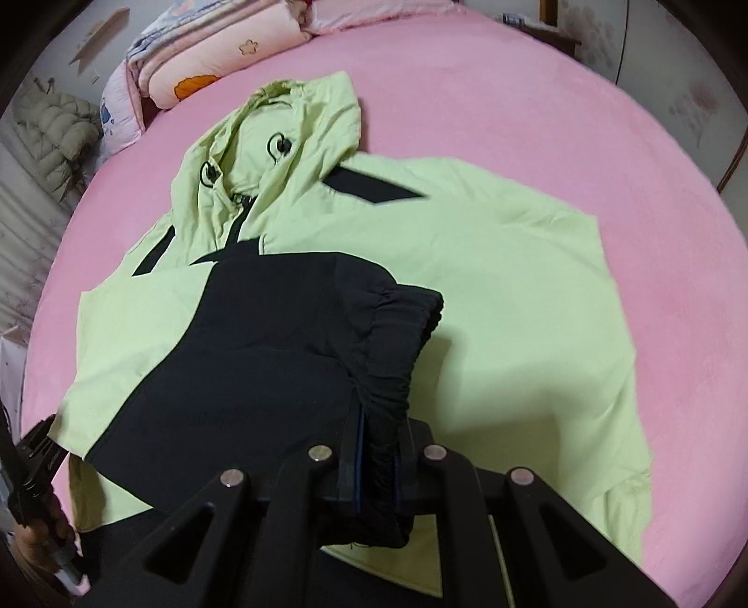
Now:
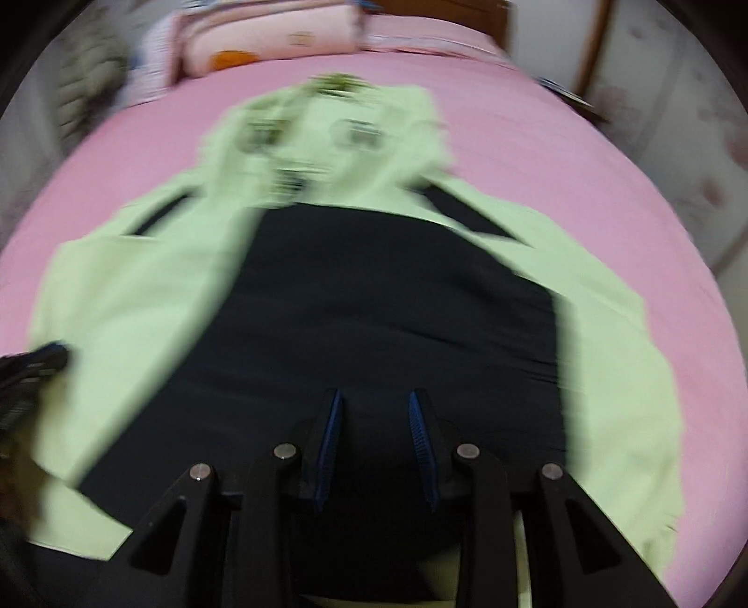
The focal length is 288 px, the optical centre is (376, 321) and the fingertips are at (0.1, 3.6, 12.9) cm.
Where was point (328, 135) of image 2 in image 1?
[262, 152]
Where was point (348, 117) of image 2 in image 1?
[277, 128]
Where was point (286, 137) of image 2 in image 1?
[232, 162]
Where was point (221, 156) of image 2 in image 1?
[188, 196]
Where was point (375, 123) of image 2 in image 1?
[297, 127]
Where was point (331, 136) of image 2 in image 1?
[264, 152]
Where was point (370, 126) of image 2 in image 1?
[293, 132]
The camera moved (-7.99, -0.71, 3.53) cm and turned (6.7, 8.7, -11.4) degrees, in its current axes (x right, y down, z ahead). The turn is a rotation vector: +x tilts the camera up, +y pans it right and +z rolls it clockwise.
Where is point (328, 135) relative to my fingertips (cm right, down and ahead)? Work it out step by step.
Same point in image 1: (262, 152)
Lens distortion: too large to triangulate
Estimated depth ≈ 22.1 cm
Right of the camera ≈ -4.4 cm
Down from the camera ≈ -17.0 cm
Offset = (right, down, depth) - fingertips = (-4.4, -17.0, 22.1) - (0.1, 3.6, 12.9) = (-4.5, -20.6, 9.2) cm
Between the fingers? no
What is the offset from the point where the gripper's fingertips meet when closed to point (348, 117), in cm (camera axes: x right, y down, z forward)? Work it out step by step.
Same point in image 1: (277, 128)
Lens distortion: too large to triangulate
Estimated depth ≈ 23.2 cm
Right of the camera ≈ -2.8 cm
Down from the camera ≈ -20.3 cm
Offset = (right, down, depth) - fingertips = (-2.8, -20.3, 23.2) - (0.1, 3.6, 12.9) = (-2.9, -23.9, 10.3) cm
Between the fingers? no
